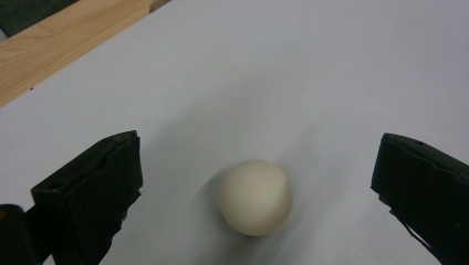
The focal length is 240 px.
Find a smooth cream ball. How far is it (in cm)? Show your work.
Position in the image: (254, 197)
Endpoints: (255, 159), (255, 235)
Span in the image = 235 - 159 = 76 px
Real span ≈ 3.7 cm
Depth = focal length * real span / span in the image = 240 * 3.7 / 76 = 11.7 cm
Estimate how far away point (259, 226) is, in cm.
11.3
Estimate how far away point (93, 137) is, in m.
0.16
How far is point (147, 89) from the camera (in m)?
0.18
